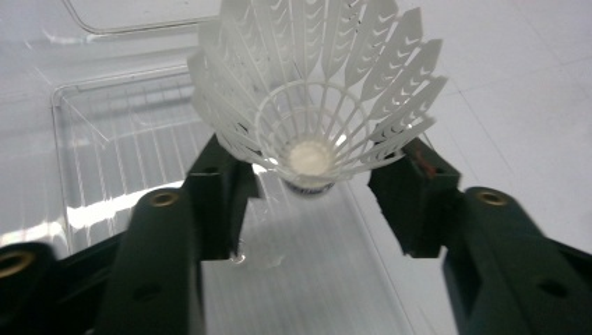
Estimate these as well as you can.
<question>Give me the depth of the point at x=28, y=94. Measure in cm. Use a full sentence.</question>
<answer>In this image, the depth of the point at x=28, y=94 is roughly 17.7 cm.</answer>
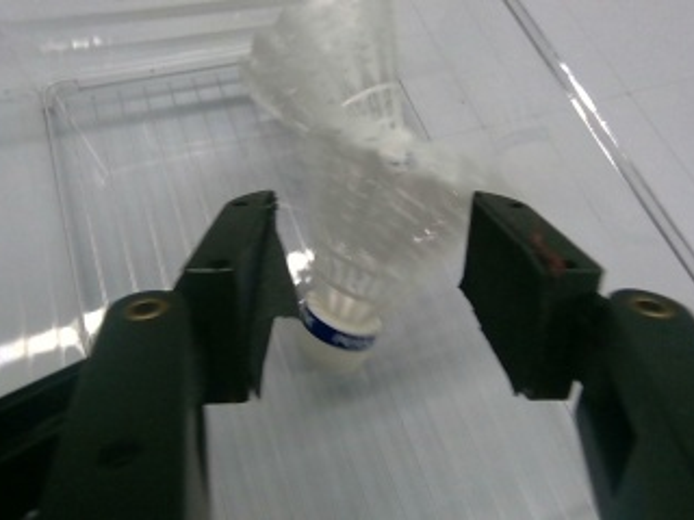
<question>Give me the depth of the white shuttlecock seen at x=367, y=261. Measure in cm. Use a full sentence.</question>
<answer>In this image, the depth of the white shuttlecock seen at x=367, y=261 is roughly 14.1 cm.</answer>
